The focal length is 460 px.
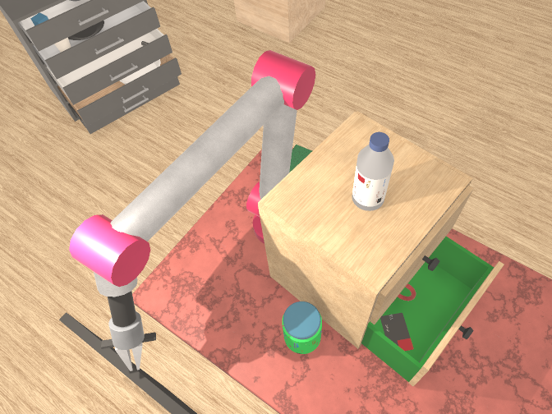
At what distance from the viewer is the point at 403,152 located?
91.5 cm

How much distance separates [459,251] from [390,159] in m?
0.397

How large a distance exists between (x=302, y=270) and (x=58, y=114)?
1.940 metres

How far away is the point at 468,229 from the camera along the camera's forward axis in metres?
1.890

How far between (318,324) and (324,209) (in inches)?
10.22

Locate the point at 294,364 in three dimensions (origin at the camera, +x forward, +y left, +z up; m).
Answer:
(1.037, -0.042, -0.353)

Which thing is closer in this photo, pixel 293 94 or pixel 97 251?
pixel 97 251

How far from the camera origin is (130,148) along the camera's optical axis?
7.308ft

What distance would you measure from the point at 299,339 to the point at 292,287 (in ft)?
0.484

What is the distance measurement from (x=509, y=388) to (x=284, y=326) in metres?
0.501

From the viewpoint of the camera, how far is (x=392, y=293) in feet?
2.708

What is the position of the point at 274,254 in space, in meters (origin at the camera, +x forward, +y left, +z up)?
(1.004, 0.002, -0.102)

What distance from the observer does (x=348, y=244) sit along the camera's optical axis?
81.5 cm

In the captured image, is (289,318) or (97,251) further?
(289,318)

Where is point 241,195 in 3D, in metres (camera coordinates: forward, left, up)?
(1.287, 0.094, 0.033)

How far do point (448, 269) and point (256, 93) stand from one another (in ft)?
2.085

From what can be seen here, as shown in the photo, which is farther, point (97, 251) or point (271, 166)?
point (271, 166)

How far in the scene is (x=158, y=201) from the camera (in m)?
0.756

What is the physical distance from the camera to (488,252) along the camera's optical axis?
1.152 m

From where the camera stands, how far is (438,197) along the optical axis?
2.805 feet

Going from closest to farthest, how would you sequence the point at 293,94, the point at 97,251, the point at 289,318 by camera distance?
the point at 97,251 < the point at 293,94 < the point at 289,318

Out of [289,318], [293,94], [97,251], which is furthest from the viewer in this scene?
[289,318]

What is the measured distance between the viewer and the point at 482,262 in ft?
3.273
